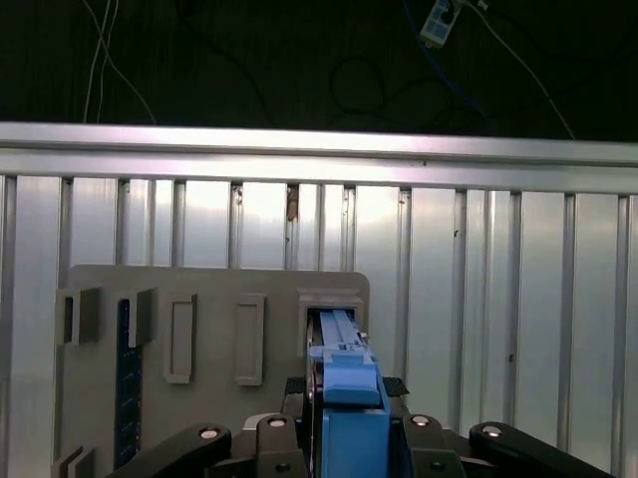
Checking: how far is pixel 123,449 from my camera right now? ~24.9cm.
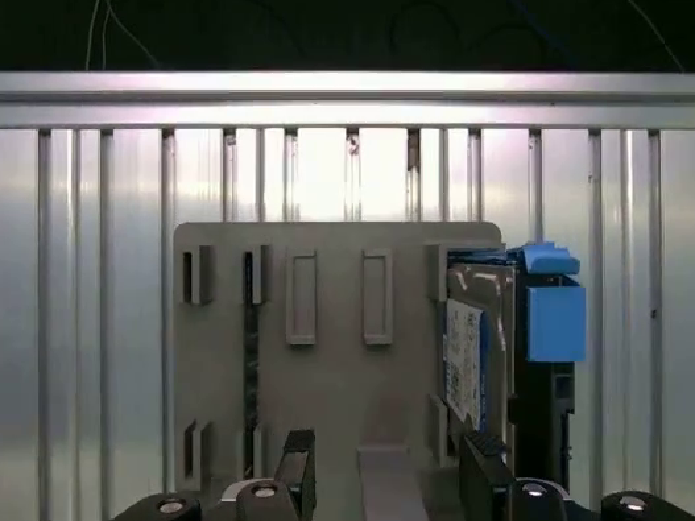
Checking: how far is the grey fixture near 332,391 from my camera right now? ~33.1cm.
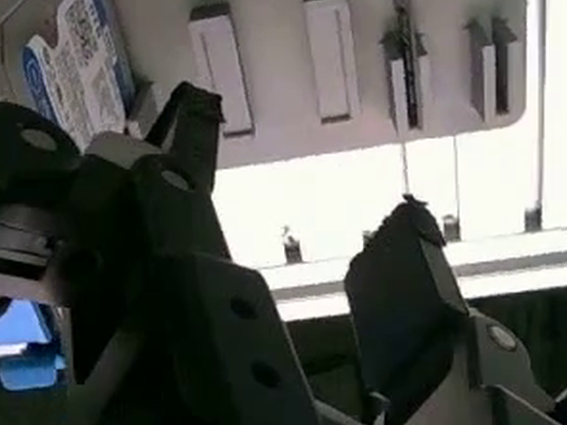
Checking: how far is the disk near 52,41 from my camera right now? ~23.3cm.
